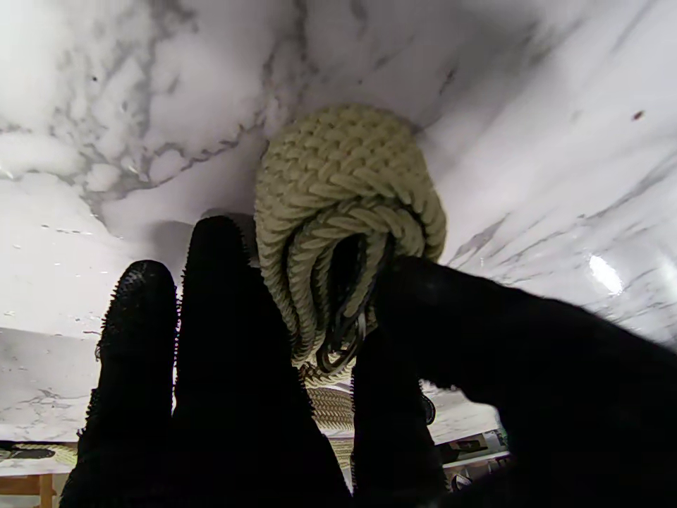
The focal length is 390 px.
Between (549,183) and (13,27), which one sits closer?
(13,27)

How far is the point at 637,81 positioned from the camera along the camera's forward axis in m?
0.12

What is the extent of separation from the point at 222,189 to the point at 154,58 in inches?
1.66

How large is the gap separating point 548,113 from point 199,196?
10.7cm

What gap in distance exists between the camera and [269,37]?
0.271 feet

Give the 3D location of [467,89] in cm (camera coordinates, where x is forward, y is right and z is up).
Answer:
(10.8, 3.4, 4.4)

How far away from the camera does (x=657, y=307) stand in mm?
330

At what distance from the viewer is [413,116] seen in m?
0.11

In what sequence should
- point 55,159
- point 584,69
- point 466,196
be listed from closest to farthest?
point 55,159 → point 584,69 → point 466,196

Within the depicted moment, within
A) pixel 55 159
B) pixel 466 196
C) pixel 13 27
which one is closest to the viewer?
pixel 13 27

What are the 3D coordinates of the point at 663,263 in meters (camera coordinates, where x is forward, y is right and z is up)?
(0.248, 0.190, -0.006)

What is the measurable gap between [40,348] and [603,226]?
0.27 metres

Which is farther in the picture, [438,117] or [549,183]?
[549,183]

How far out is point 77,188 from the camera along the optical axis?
0.10 meters

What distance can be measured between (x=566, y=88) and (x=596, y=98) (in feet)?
0.04

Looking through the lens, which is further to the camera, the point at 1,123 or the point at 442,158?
the point at 442,158

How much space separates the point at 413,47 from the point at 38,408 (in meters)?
0.29

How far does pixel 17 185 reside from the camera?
95 mm

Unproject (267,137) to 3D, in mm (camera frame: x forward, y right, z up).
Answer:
(104, -19, 32)

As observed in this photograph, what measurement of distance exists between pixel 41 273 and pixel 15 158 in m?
0.05

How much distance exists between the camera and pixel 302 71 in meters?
0.09

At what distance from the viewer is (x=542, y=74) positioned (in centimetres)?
11.0

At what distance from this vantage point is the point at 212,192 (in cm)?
11.5
